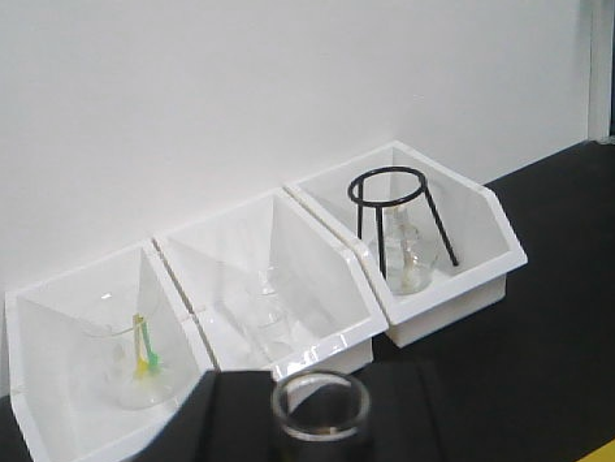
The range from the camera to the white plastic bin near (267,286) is 746 mm.
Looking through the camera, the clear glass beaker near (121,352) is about 664 mm away.
